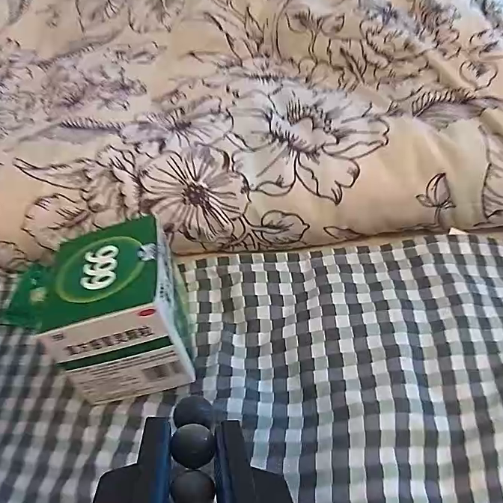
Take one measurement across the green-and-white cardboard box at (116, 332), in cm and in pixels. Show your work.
Real span ≈ 11.5 cm
Opposite edges: (91, 232), (132, 396)
Apparent span = √((132 − 91)² + (396 − 232)²) = 169 px
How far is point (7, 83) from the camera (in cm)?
56.2
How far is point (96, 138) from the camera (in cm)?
40.0
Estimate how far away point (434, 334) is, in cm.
28.0
